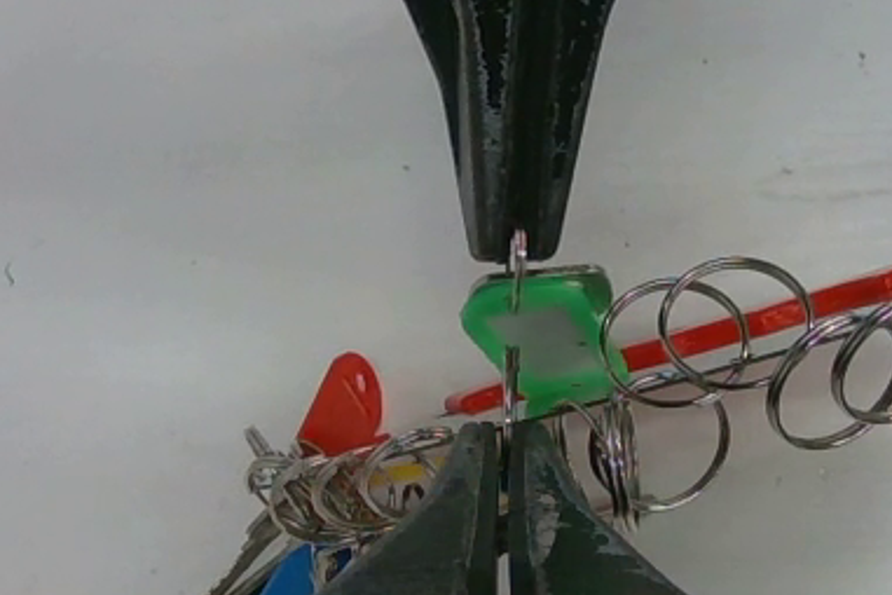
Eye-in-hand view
Query: Which side of the image centre is crowded by the red handle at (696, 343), left or right?
1: right
2: left
Result: 1: right
Query: If a photographer sorted just the red handle and the green-tagged key at (565, 301) into near and far layers, would the green-tagged key at (565, 301) go in the background or the foreground?
1: the background
2: the foreground
Result: 2: the foreground
Query: From the camera's view, which way would the red handle have to be slid to move it toward the gripper, right or left?
1: left
2: right
Result: 1: left
